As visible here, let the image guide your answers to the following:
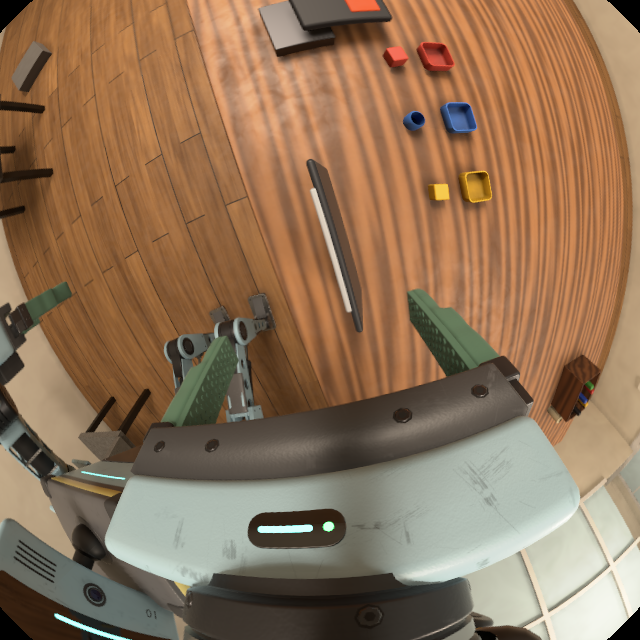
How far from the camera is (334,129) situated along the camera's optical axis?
13.24 inches

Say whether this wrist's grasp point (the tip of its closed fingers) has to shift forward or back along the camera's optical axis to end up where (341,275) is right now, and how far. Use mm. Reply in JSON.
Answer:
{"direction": "forward", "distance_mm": 144}

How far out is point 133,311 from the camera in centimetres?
123.9

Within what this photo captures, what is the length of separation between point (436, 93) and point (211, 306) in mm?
1264

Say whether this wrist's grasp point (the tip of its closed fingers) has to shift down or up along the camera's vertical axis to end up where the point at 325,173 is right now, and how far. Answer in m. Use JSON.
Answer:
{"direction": "up", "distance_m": 0.203}

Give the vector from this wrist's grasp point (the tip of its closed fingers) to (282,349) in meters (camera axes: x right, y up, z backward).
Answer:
(-0.200, -0.154, -1.226)

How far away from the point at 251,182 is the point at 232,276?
875 millimetres

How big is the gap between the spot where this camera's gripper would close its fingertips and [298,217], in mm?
304

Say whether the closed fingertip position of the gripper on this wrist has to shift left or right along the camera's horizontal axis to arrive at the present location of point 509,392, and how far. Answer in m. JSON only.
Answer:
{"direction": "right", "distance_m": 0.048}

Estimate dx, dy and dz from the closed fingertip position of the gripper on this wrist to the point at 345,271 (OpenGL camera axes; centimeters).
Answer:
(3.1, 6.1, -14.1)

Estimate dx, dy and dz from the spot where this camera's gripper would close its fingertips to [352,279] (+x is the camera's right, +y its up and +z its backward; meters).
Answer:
(0.043, 0.056, -0.174)

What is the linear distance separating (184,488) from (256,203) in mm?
417

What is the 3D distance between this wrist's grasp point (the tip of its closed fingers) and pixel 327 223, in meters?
0.16

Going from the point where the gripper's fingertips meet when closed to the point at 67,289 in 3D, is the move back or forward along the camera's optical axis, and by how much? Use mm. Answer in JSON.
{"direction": "forward", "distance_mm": 50}

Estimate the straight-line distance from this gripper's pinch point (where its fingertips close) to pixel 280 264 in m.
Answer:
0.31

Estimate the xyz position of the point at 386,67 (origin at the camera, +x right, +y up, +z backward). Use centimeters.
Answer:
(11.3, 42.8, -28.0)

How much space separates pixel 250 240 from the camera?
1.12 meters

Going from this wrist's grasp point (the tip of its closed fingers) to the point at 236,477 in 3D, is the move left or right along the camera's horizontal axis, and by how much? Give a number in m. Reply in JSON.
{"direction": "left", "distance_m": 0.018}

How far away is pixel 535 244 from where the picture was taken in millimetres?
422

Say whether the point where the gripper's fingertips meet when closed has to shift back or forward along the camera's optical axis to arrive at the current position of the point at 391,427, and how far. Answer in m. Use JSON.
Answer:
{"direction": "back", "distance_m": 0.099}
